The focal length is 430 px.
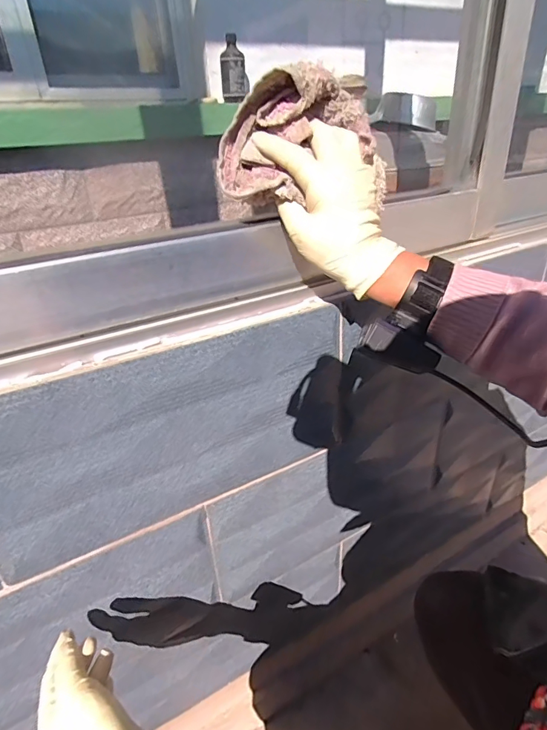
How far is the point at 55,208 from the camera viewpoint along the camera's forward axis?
1.191m

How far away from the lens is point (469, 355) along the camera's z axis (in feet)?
1.209

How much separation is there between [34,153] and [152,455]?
1.095 m

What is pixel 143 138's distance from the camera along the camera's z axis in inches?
46.54

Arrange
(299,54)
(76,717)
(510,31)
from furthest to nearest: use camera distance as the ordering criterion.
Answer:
1. (299,54)
2. (510,31)
3. (76,717)

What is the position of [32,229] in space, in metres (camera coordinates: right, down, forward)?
(-0.665, -0.373, 1.181)

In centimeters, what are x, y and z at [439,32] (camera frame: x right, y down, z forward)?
(60.9, -122.0, 157.0)

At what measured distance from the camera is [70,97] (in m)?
1.255

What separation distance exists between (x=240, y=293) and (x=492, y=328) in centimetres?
23.5

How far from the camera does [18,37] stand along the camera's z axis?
1.116 meters

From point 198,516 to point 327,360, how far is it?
0.754ft

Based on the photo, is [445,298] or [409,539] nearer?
[445,298]

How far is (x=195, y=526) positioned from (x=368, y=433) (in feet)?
0.856

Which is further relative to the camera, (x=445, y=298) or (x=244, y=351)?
(x=244, y=351)

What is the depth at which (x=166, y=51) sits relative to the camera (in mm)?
1346

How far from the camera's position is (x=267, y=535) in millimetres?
561

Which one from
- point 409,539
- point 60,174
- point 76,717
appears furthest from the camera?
point 60,174

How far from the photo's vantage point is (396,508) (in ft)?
2.451

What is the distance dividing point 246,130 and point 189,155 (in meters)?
0.995

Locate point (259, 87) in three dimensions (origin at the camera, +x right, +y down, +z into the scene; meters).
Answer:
(-0.011, -0.224, 0.345)

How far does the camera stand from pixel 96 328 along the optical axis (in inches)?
14.82

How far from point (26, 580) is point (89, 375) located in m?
0.217
